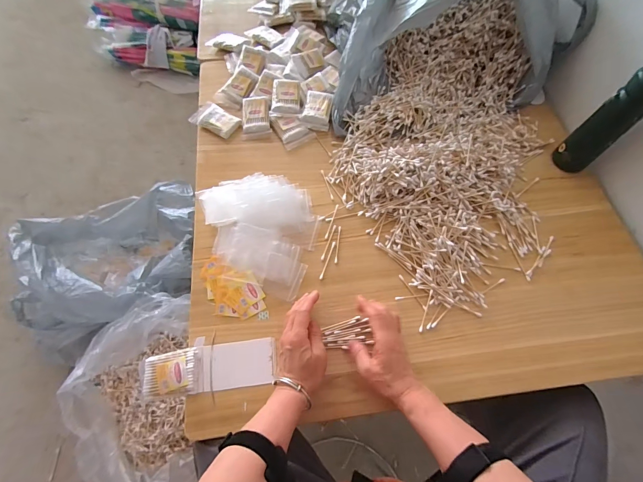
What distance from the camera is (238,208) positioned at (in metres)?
0.527

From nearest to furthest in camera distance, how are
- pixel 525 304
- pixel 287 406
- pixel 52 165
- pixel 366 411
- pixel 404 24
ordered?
pixel 287 406, pixel 366 411, pixel 525 304, pixel 404 24, pixel 52 165

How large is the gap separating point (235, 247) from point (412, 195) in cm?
31.2

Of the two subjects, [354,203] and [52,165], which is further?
[52,165]

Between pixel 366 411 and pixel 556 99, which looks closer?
pixel 366 411

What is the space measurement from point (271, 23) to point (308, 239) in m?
0.576

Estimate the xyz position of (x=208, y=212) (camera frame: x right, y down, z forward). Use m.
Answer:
(-0.190, -0.048, 0.539)

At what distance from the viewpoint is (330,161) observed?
2.015 feet

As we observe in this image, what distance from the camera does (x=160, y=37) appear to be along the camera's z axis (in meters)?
1.367

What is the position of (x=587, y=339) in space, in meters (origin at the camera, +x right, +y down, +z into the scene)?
(0.386, 0.143, 0.464)

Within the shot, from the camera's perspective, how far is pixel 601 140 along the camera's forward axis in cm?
52.9

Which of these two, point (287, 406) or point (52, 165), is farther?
point (52, 165)

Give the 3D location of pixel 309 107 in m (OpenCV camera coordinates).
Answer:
(-0.024, -0.265, 0.635)

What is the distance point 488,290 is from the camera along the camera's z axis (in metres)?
0.503

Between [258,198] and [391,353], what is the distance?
319mm

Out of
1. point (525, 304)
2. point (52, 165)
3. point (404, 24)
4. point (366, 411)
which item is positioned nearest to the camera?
point (366, 411)

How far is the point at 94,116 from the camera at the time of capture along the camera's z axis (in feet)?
4.461

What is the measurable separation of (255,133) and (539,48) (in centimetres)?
55.4

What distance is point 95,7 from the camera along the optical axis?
4.704 ft

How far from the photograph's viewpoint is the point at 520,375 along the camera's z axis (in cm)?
45.4

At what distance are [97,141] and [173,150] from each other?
0.317 metres

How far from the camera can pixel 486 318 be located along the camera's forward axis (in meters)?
0.486

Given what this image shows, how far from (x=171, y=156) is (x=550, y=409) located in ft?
4.781
